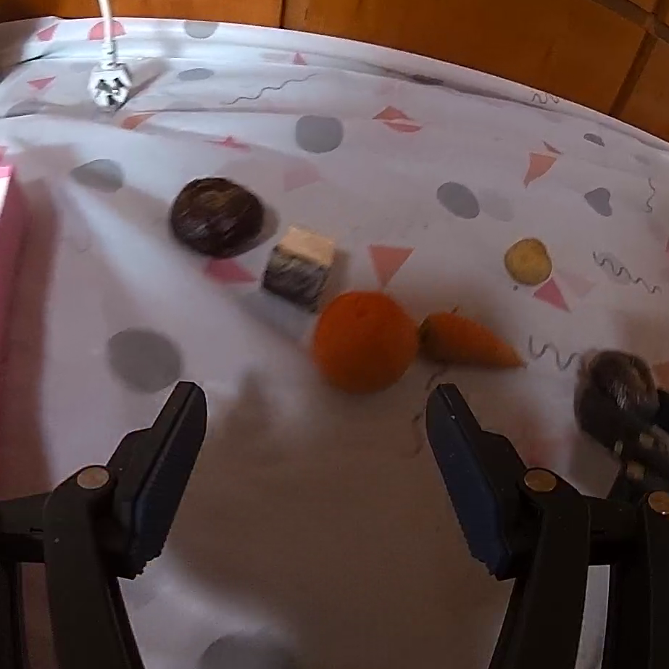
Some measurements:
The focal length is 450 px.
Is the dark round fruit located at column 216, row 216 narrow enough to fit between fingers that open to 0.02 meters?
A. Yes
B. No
B

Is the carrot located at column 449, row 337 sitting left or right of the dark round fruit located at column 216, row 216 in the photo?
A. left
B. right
B

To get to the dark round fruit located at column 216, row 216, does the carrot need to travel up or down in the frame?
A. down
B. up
B

